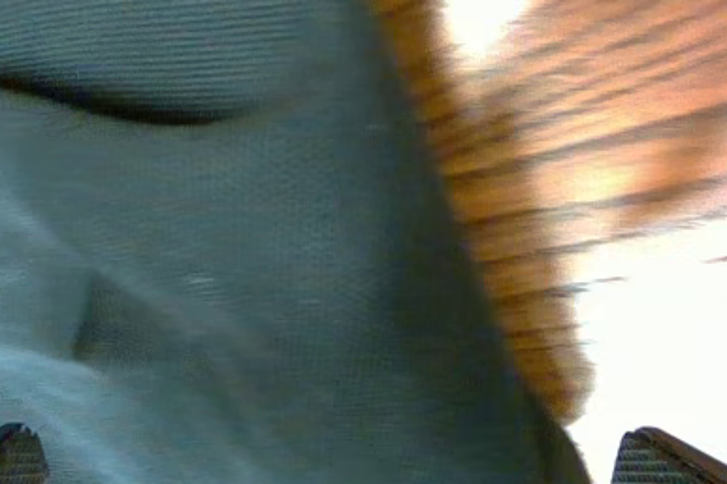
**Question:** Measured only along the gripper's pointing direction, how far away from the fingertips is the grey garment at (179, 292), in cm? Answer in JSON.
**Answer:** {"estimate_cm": 3.6}

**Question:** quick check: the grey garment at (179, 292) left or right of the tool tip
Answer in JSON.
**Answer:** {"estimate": "left"}

